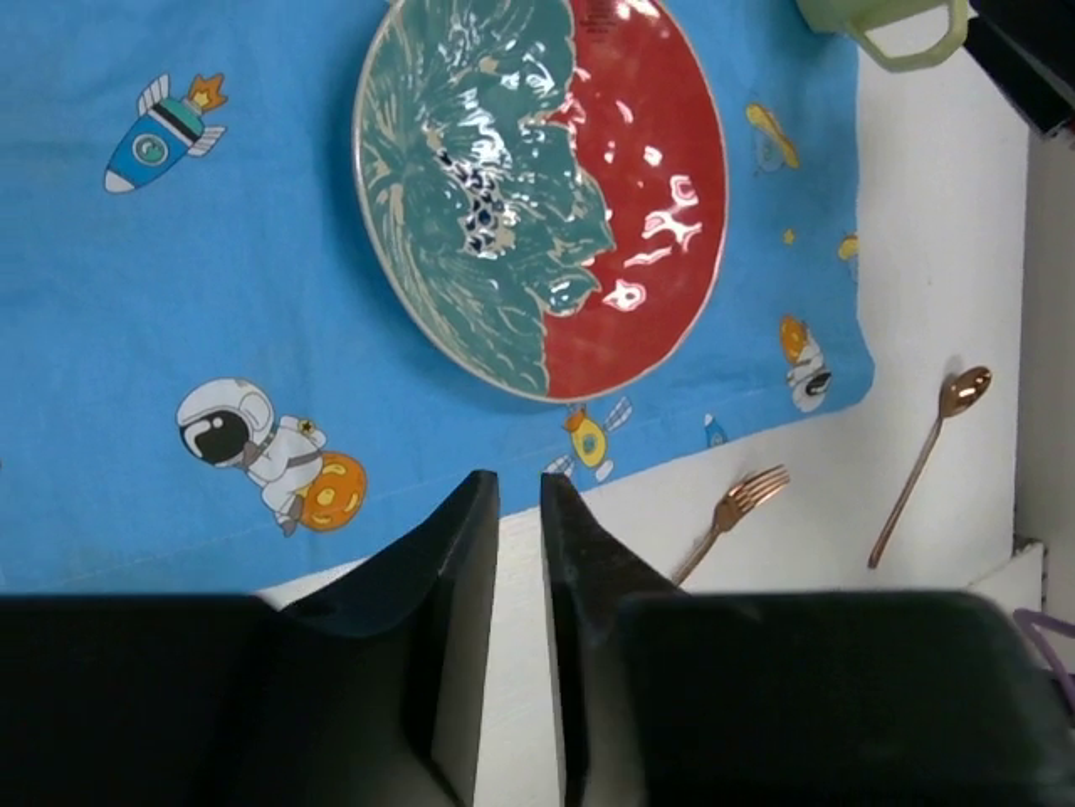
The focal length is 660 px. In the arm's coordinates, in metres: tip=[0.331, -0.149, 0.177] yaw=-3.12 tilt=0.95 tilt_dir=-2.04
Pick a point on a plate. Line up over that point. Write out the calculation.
Plate: pixel (540, 138)
Going straight down, the gripper lands at: (323, 425)
Gap right in the image ~ 0.105 m
Gap up in the image ~ 0.134 m
Image right, in the arm's axes = (cos(yaw), sin(yaw)) = (cos(-3.12), sin(-3.12)) = (-1.000, -0.022)
Image up, in the arm's axes = (-sin(yaw), cos(yaw)) = (0.022, -1.000)
Move = gap right * image right + gap up * image up = 0.105 * (-1.000, -0.022) + 0.134 * (0.022, -1.000) = (-0.102, -0.136) m
New position = tip + move = (0.331, -0.149) + (-0.102, -0.136) = (0.229, -0.285) m
Distance to move = sqrt((-0.102)**2 + (-0.136)**2) = 0.170 m
Lined up already (within 0.02 m)? 0.170 >= 0.02, so no
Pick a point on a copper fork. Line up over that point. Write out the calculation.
Copper fork: pixel (763, 486)
Going straight down, the gripper lands at: (323, 425)
Gap right in the image ~ 0.299 m
Gap up in the image ~ -0.063 m
Image right, in the arm's axes = (cos(yaw), sin(yaw)) = (cos(-3.12), sin(-3.12)) = (-1.000, -0.022)
Image up, in the arm's axes = (-sin(yaw), cos(yaw)) = (0.022, -1.000)
Move = gap right * image right + gap up * image up = 0.299 * (-1.000, -0.022) + (-0.063) * (0.022, -1.000) = (-0.300, 0.056) m
New position = tip + move = (0.331, -0.149) + (-0.300, 0.056) = (0.031, -0.093) m
Distance to move = sqrt((-0.300)**2 + 0.056**2) = 0.305 m
Lined up already (within 0.02 m)? 0.305 >= 0.02, so no
